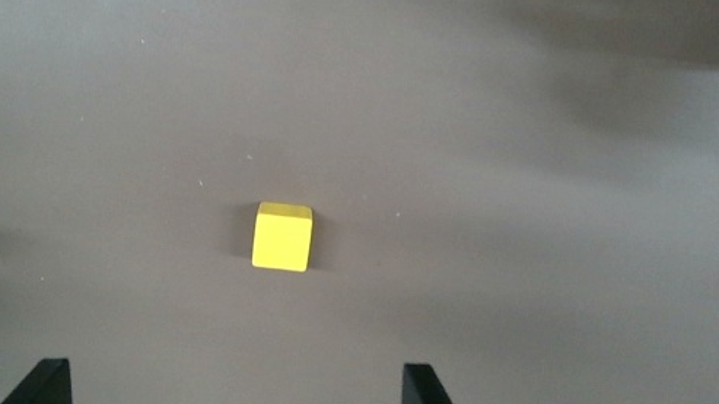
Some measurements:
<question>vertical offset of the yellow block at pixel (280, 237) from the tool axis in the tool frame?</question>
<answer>down by 3.8 cm</answer>
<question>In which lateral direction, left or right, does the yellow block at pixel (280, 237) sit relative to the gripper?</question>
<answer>right</answer>
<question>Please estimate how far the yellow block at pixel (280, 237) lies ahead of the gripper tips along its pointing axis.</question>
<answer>33.7 cm</answer>
